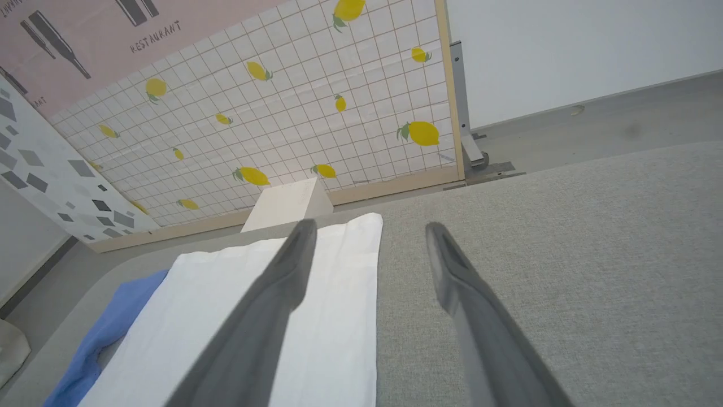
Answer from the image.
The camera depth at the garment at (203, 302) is 35.6 centimetres.
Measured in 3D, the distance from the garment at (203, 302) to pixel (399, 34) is 66.9 centimetres.
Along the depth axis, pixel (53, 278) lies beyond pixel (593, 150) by 62.6 centimetres.
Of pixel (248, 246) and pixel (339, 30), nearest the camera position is pixel (248, 246).
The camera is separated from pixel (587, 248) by 24.7 centimetres.
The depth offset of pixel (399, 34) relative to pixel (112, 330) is 27.9 centimetres.
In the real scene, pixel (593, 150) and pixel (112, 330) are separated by 114.5 centimetres, point to point.
